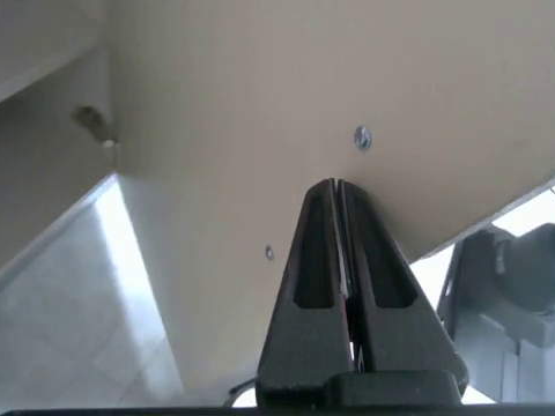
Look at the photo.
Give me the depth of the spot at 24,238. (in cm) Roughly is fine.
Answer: 57cm
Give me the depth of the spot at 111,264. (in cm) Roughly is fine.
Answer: 73cm
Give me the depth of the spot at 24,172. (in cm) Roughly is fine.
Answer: 62cm
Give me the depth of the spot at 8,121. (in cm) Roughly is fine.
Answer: 64cm
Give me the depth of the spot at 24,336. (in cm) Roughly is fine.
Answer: 63cm
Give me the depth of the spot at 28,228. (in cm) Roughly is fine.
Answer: 58cm
